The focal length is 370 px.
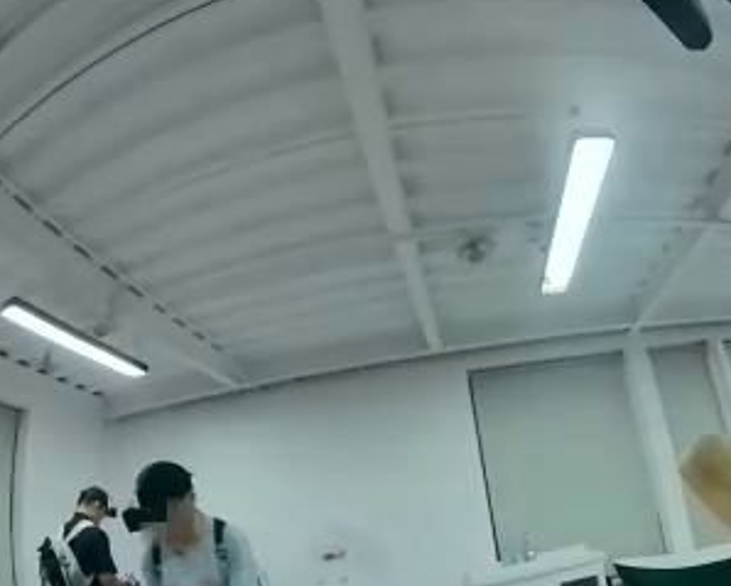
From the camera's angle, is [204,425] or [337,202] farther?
[204,425]

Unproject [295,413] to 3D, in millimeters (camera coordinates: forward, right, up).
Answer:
(3482, -683, -1059)

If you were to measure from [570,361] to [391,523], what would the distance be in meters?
2.239

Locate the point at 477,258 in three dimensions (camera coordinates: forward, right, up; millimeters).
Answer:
(1971, 568, 199)

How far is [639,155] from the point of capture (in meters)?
1.700

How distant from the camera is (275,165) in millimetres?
1987

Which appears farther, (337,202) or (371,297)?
(371,297)

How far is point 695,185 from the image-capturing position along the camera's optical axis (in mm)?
1746

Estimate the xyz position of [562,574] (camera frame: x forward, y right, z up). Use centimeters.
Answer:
(172.1, 118.7, -184.9)

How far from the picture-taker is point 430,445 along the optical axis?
2.994 m

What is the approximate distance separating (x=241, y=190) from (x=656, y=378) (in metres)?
3.615

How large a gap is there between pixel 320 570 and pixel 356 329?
1.962 metres

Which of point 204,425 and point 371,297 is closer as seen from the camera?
point 371,297

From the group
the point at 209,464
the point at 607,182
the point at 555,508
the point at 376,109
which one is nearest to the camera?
the point at 376,109

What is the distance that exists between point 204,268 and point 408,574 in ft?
8.774

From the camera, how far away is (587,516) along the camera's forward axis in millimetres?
2290

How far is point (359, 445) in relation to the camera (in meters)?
3.156

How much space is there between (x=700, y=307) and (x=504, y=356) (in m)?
2.099

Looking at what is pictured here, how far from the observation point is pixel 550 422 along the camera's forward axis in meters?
2.838

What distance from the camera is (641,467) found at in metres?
2.367

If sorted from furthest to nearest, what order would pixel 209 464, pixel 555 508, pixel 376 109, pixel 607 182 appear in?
pixel 209 464 → pixel 555 508 → pixel 607 182 → pixel 376 109

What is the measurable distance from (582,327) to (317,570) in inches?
120.32

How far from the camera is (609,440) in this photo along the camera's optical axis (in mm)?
2594
